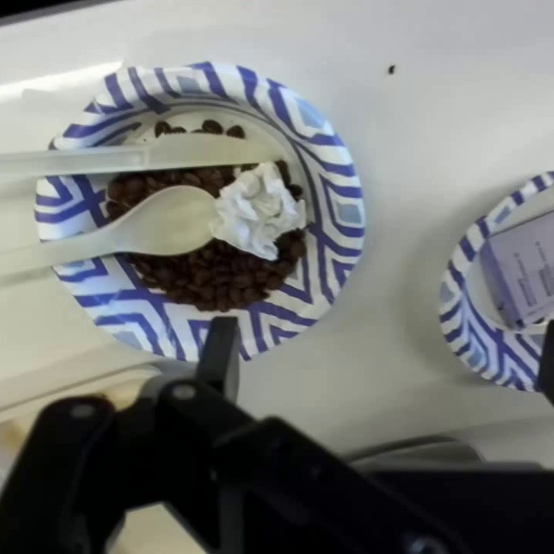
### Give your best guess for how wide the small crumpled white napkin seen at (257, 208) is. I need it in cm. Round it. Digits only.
4

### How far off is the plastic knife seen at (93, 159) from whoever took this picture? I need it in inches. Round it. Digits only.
10

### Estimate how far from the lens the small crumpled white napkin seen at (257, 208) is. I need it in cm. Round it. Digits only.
27

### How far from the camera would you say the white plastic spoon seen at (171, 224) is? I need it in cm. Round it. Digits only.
28

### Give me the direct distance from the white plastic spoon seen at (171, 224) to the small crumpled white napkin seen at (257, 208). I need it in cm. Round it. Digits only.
4

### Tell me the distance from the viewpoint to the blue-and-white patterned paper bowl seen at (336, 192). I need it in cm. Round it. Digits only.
26

